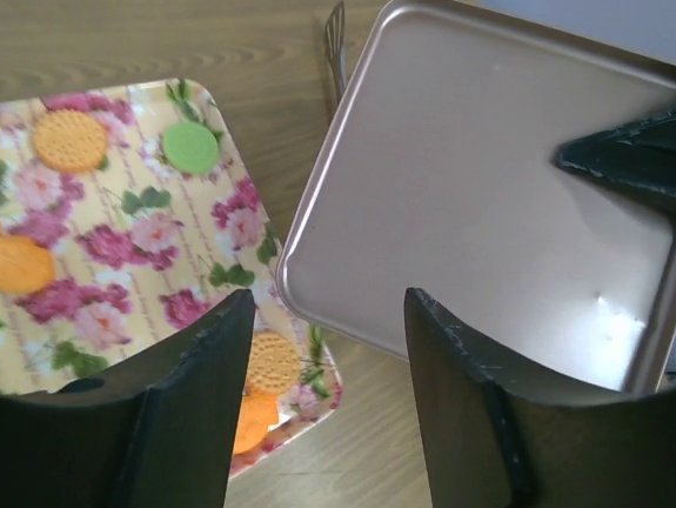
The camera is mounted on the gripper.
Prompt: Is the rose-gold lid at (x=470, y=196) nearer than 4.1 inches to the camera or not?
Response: no

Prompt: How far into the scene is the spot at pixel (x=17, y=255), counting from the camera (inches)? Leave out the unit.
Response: 11.2

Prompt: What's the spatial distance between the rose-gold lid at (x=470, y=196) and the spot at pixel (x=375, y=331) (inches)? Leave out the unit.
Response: 3.4

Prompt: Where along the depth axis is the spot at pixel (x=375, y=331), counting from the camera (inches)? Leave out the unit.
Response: 9.1

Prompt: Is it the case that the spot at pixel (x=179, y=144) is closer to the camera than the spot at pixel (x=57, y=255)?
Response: no

